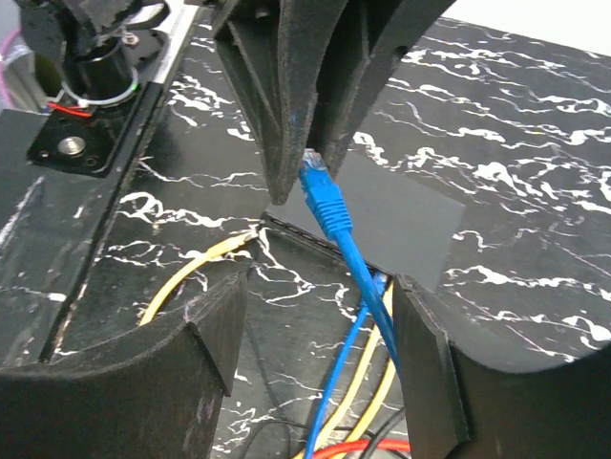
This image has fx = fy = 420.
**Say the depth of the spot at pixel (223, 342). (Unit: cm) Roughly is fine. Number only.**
12

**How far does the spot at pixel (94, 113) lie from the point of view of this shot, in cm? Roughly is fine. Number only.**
41

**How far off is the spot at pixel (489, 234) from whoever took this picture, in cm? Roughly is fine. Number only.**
40

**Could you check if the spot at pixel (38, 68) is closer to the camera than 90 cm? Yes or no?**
yes

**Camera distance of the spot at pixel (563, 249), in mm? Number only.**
396

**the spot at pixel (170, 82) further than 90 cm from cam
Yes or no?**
no

